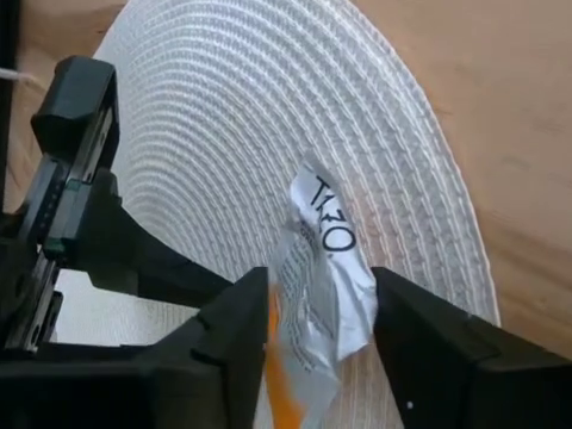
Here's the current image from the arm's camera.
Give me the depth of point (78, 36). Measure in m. about 0.321 m
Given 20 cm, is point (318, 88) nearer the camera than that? yes
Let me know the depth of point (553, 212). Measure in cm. about 8.8 cm
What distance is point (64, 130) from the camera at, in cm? about 14.6 cm
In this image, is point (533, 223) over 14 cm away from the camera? no
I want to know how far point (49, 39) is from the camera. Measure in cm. about 37.9 cm
